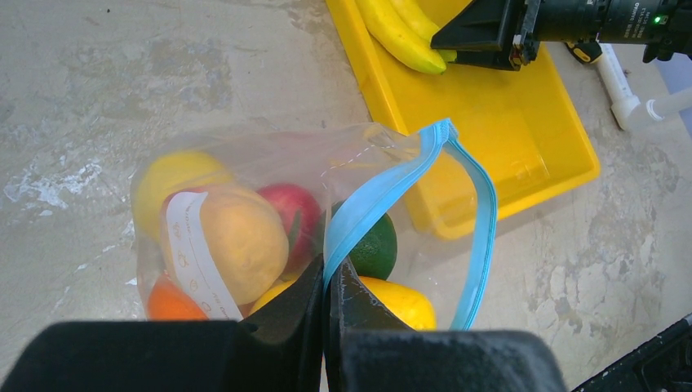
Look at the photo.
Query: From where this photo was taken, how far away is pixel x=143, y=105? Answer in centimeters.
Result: Close to 32.5 cm.
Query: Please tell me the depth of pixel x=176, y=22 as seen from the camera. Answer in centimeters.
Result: Approximately 35.4 cm.
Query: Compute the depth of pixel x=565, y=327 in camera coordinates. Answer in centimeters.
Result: Approximately 41.7 cm.
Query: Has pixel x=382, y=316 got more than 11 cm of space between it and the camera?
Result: No.
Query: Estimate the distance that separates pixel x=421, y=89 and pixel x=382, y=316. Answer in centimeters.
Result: Around 39.4 cm, point to point.
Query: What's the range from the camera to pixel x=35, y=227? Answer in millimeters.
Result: I'd say 278 mm.
